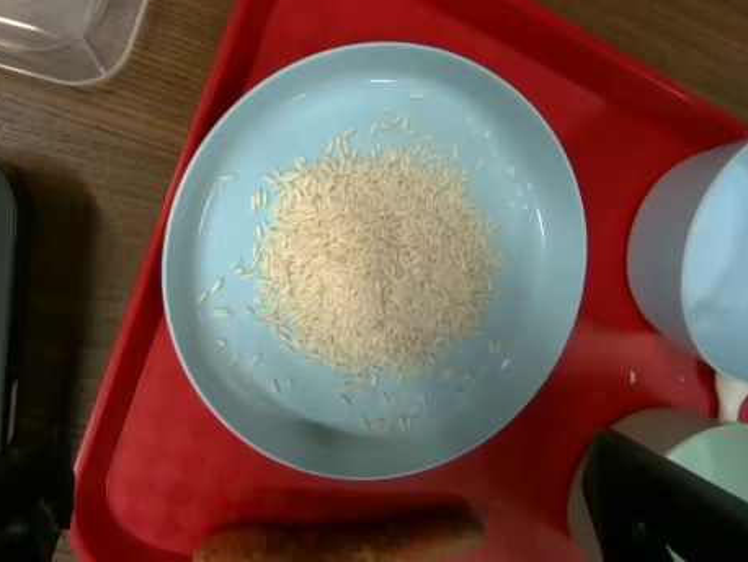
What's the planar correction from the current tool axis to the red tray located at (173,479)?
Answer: left: 7.0 cm, down: 11.5 cm
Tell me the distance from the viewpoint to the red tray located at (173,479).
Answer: 23.5 cm
